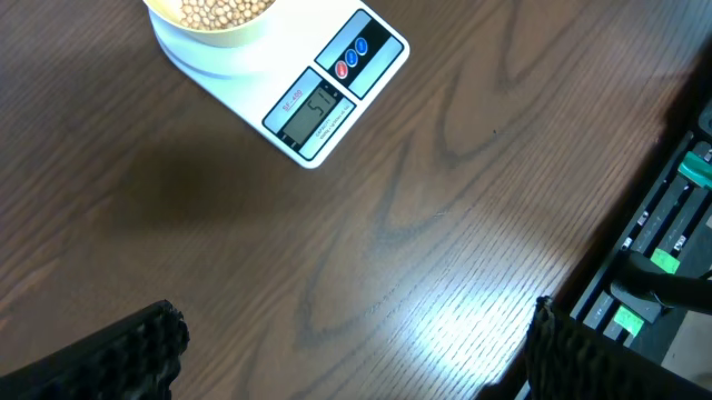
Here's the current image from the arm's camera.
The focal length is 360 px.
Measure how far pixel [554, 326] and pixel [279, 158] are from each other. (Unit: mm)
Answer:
285 millimeters or so.
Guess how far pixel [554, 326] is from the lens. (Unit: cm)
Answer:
8.4 centimeters.
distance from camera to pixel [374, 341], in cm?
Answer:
About 32.2 centimeters from the camera.
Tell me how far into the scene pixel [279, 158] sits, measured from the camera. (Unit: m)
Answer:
Roughly 0.334 meters.
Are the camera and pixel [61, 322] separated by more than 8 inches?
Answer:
yes
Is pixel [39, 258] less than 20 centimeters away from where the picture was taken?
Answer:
no
